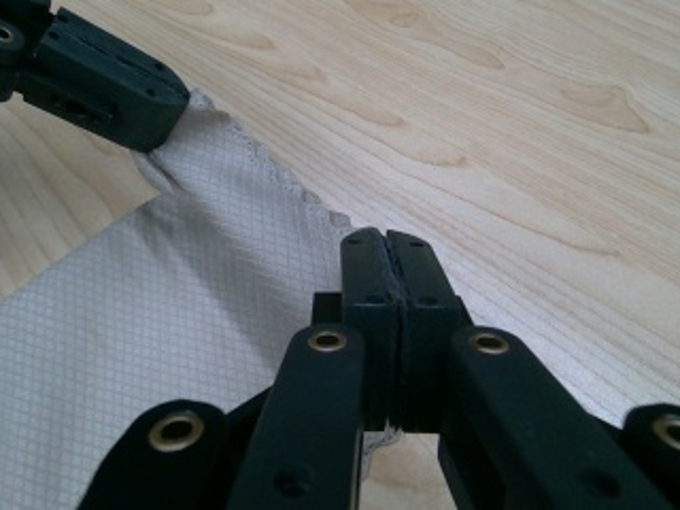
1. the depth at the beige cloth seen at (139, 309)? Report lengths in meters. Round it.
0.16
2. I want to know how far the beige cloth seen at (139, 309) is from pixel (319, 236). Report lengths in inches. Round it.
3
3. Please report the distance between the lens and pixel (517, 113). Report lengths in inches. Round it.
8
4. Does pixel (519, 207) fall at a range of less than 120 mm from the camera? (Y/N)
N.
